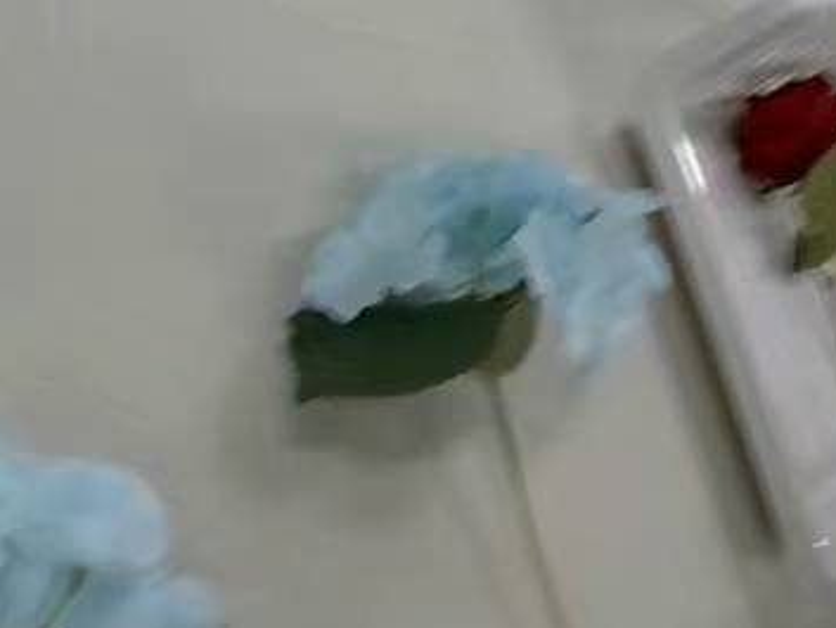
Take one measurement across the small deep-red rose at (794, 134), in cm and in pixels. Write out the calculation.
Physical size ≈ 6.0 cm
Edge pixels: (758, 95), (816, 157)
Size in the image = sqrt((816 - 758)^2 + (157 - 95)^2) = 85 px
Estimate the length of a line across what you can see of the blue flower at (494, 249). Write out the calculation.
Physical size ≈ 14.8 cm
Edge pixels: (345, 221), (666, 281)
Size in the image = sqrt((666 - 345)^2 + (281 - 221)^2) = 327 px
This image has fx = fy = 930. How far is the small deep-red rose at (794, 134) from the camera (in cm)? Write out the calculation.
Depth = focal length * physical size / size in the image = 930 * 6.0 / 85 = 65.6 cm
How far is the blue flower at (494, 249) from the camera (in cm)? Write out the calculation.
Depth = focal length * physical size / size in the image = 930 * 14.8 / 327 = 42.1 cm
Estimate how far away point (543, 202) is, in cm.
39.5
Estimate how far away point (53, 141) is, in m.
0.364
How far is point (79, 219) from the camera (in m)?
0.364
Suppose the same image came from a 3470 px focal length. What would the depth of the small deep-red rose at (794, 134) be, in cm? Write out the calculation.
Depth = focal length * physical size / size in the image = 3470 * 6.0 / 85 = 244.9 cm
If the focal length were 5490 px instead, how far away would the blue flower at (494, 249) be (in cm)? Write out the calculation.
Depth = focal length * physical size / size in the image = 5490 * 14.8 / 327 = 248.5 cm
